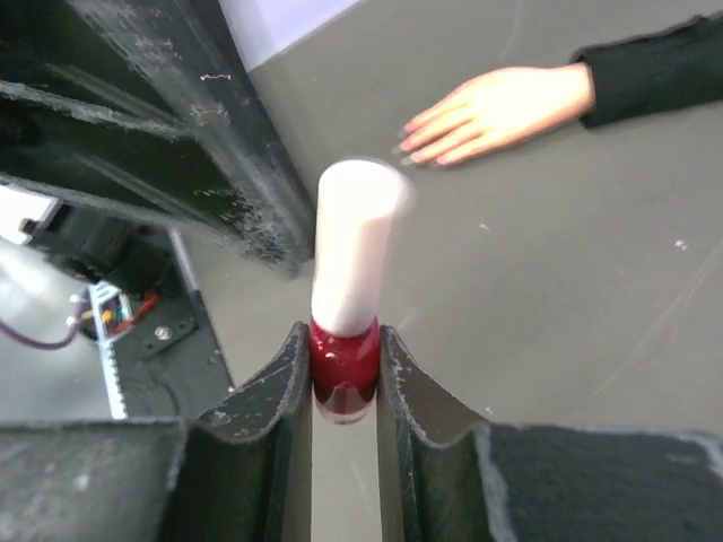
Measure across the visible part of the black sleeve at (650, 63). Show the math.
True span ≈ 6.9 cm
Opposite edges: (645, 36), (661, 111)
Span in the image = √((661 − 645)² + (111 − 36)²) = 77 px
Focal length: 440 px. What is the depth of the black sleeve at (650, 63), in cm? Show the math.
Distance from the camera = focal length × true span / span in the image = 440 × 6.9 / 77 = 39.4 cm
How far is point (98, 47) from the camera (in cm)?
7.8
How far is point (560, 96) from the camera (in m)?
0.416
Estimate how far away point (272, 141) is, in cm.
9.2
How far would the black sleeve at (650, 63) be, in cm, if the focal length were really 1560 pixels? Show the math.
Distance from the camera = focal length × true span / span in the image = 1560 × 6.9 / 77 = 139.8 cm
